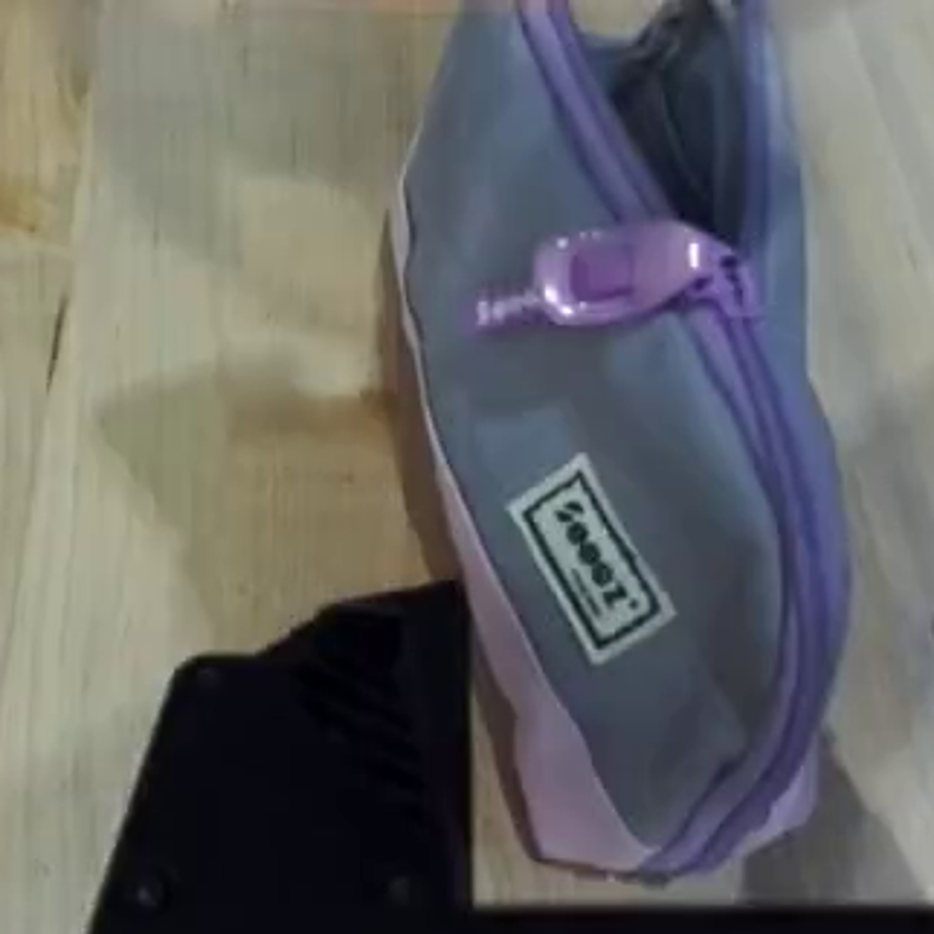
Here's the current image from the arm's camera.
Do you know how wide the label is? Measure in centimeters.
Roughly 2.0 centimetres.
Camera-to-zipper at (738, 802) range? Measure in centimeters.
Roughly 20.4 centimetres.
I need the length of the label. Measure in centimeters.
Roughly 4.0 centimetres.
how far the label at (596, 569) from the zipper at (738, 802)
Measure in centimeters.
Roughly 5.3 centimetres.
